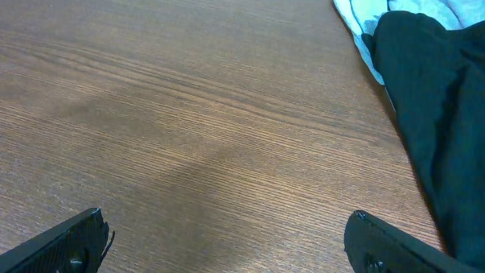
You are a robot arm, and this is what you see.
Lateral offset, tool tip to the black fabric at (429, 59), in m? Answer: 0.220 m to the right
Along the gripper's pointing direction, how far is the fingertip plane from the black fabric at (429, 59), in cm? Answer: 21.6 cm
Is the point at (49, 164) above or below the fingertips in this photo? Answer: above
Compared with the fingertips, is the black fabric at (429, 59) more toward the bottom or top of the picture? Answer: top
